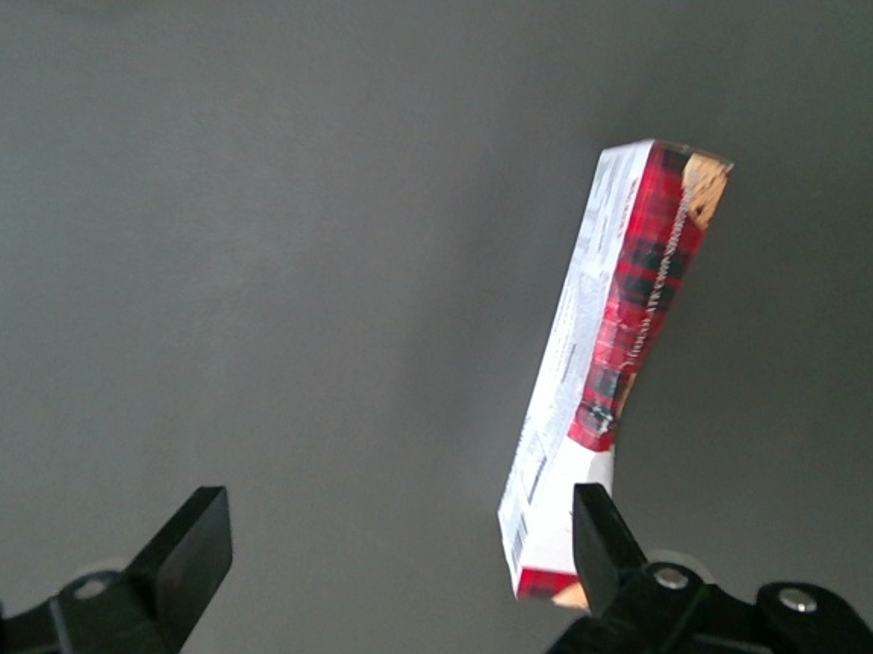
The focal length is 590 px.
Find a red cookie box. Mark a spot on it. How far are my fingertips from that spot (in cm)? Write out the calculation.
Where the fingertips would meet: pixel (396, 486), depth ~ 16.3 cm
Red cookie box: pixel (620, 364), depth ~ 27.0 cm
Ahead = object depth - fingertip depth = 27.0 - 16.3 = 10.7 cm
Right of the fingertips ~ 9.5 cm
Down from the fingertips ~ -2.2 cm
Straight-line distance = sqrt(ahead**2 + right**2 + down**2) = sqrt(10.7**2 + 9.5**2 + (-2.2)**2) = 14.5 cm
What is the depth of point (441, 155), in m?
0.336
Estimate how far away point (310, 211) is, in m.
0.338
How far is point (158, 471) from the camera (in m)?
0.364
